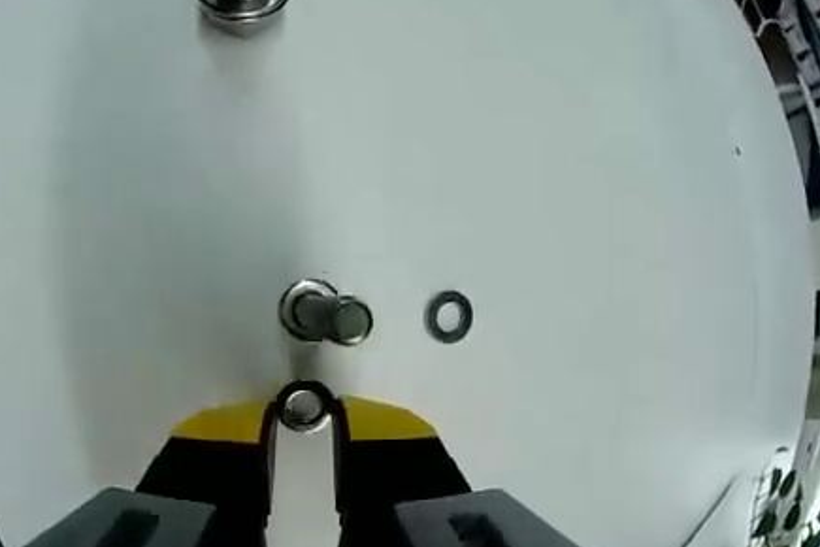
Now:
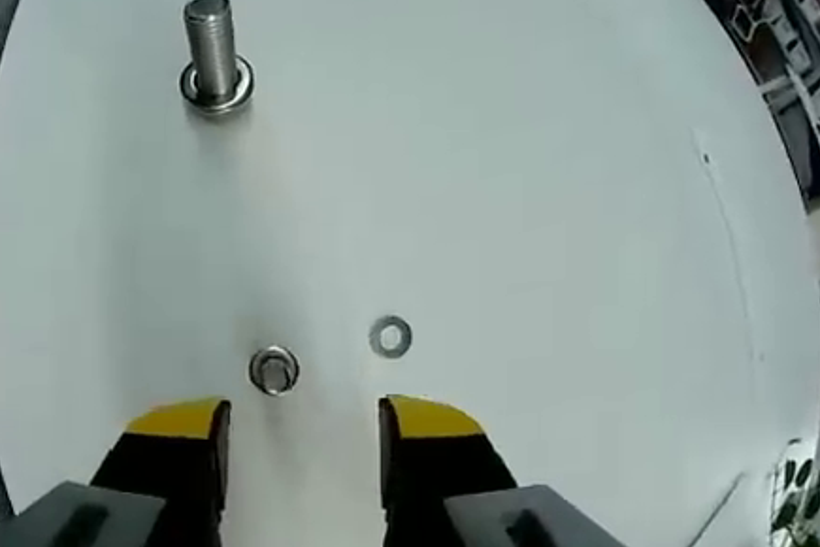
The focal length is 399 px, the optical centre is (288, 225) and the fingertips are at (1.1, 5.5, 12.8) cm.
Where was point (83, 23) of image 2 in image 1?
out of view
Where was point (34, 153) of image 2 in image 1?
[8, 67]
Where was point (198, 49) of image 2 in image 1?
out of view
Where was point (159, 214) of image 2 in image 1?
[159, 145]
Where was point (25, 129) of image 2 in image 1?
[0, 40]
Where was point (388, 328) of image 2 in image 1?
[447, 305]
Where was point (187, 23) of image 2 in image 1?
out of view
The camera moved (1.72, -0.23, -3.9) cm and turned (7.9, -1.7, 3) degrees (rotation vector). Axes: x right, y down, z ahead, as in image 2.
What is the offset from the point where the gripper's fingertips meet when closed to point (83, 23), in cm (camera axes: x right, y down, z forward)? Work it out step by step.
Same point in image 1: out of view, so can't triangulate
Depth by eye ≈ 22.1 cm
Right of the camera ≈ -14.0 cm
Down from the camera ≈ -13.8 cm
Offset = (right, down, depth) - fingertips = (-14.0, -13.8, 22.1) - (1.1, 5.5, 12.8) = (-15.1, -19.3, 9.3) cm
Would closing now pinch that exact spot? no
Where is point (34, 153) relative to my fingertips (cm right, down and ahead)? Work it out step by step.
Same point in image 1: (8, 67)
Lens distortion: too large to triangulate
Depth by eye ≈ 18.8 cm
Right of the camera ≈ -14.2 cm
Down from the camera ≈ -4.0 cm
Offset = (right, down, depth) - fingertips = (-14.2, -4.0, 18.8) - (1.1, 5.5, 12.8) = (-15.3, -9.5, 6.0) cm
Would closing now pinch that exact spot? no
